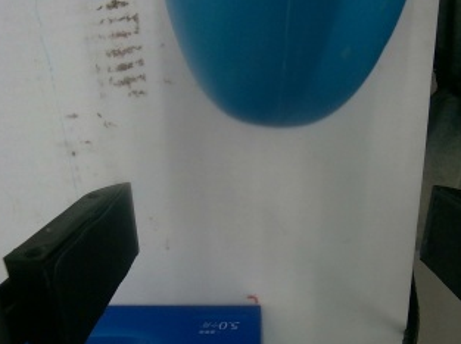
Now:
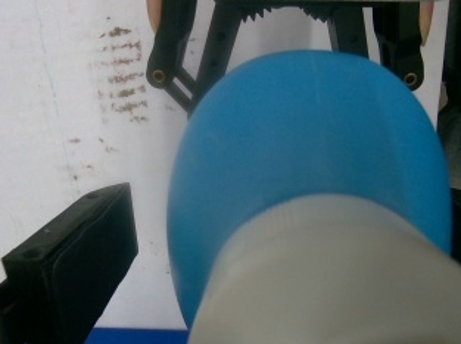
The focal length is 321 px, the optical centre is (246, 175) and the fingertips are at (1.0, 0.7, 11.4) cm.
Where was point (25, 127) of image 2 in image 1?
[22, 102]
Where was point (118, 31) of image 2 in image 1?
[115, 3]
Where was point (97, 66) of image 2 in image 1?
[95, 40]
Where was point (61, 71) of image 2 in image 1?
[57, 45]
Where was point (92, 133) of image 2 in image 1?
[89, 108]
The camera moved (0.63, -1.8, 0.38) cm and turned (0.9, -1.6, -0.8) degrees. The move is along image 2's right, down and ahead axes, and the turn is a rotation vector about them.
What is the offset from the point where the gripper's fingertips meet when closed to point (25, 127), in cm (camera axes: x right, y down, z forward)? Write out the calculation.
In image 1: (22, 102)
Lens distortion: small
Corrected for the turn = (22, 102) rotated by (-0.9, 1.6, 0.8) degrees = (37, 106)
Shift in y = 106 - 127 = -21 px
Pixels from centre = 106 - 175 = -69 px
Depth = (focal length * move down - pixels from centre * move ahead) / shift = (321 * (-1.8) - (-69) * 0.38) / (-21) = (-577.8 - (-26.22)) / (-21) = -551.58 / (-21) = 26.3 cm
Right of the camera: about -18.3 cm
Down from the camera: about -4.0 cm
Offset = (right, down, depth) - fingertips = (-18.3, -4.0, 26.3) - (1.0, 0.7, 11.4) = (-19.3, -4.7, 14.9) cm
Is that point where the fingertips would close? no
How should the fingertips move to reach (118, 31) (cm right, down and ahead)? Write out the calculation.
In image 1: (115, 3)
Lens distortion: small
Corrected for the turn = (115, 3) rotated by (-0.9, 1.6, 0.8) degrees = (129, 10)
Shift in y = 10 - 31 = -21 px
Pixels from centre = 10 - 175 = -165 px
Depth = (focal length * move down - pixels from centre * move ahead) / shift = (321 * (-1.8) - (-165) * 0.38) / (-21) = (-577.8 - (-62.7)) / (-21) = -515.1 / (-21) = 24.5 cm
Right of the camera = (x - centre x) * depth / focal length = (118 - 246) * 24.5 / 321 = -9.8 cm
Down from the camera = (y - centre y) * depth / focal length = (31 - 175) * 24.5 / 321 = -11.0 cm
Offset = (right, down, depth) - fingertips = (-9.8, -11.0, 24.5) - (1.0, 0.7, 11.4) = (-10.8, -11.7, 13.1) cm
Is that point where the fingertips would close? no
